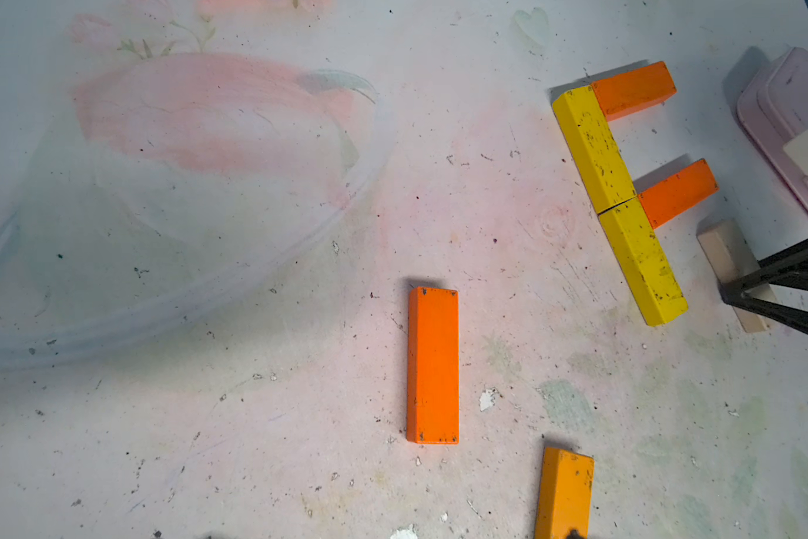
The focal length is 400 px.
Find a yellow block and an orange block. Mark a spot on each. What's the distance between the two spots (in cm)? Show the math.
Yellow block: at (632, 237), depth ≈ 29.3 cm
Orange block: at (432, 311), depth ≈ 24.3 cm
Gap in the image plane ≈ 16.5 cm
Depth gap = 29.3 − 24.3 = 5.0 cm
Distance = √(gap in the image plane² + depth gap²) = √(16.5² + 5.0²) = 17.2 cm
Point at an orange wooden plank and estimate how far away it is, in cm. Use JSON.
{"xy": [628, 93], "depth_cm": 31.4}
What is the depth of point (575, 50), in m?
0.326
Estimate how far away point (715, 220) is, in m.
0.342
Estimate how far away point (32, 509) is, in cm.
19.0
